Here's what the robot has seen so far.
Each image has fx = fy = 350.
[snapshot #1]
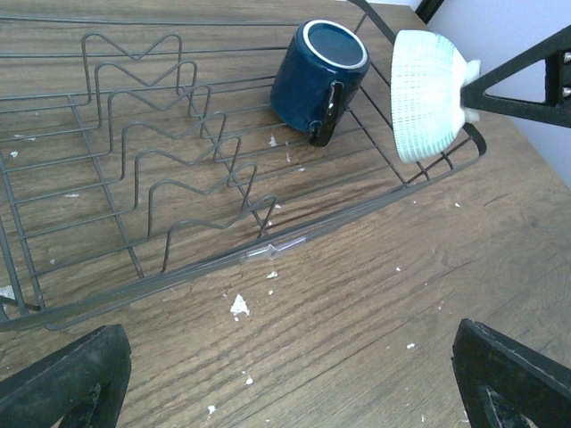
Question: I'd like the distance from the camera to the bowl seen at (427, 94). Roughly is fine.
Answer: 26 centimetres.

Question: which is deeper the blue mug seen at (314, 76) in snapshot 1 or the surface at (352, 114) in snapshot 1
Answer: The surface at (352, 114) in snapshot 1.

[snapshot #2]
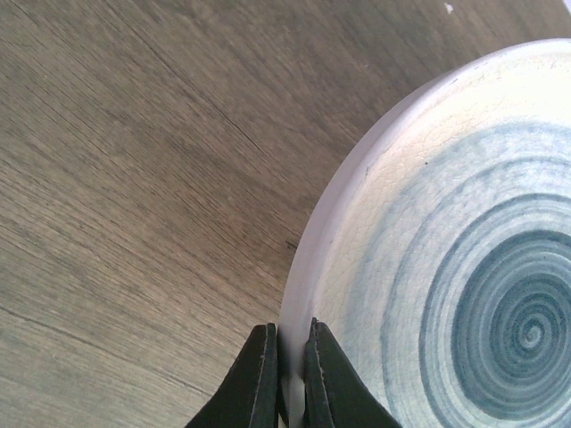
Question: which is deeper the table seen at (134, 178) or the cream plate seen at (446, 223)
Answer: The table.

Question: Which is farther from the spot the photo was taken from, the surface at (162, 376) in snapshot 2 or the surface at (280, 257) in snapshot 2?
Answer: The surface at (280, 257) in snapshot 2.

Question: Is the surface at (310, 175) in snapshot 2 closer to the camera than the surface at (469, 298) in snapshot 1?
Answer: Yes.

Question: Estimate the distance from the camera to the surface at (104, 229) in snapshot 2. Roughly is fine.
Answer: 17 centimetres.

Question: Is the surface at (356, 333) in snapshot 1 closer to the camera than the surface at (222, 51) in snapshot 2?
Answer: No.

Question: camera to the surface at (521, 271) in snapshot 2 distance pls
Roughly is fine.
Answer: 12 centimetres.

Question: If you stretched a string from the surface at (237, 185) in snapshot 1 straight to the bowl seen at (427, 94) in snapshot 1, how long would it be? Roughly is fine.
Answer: 19 centimetres.

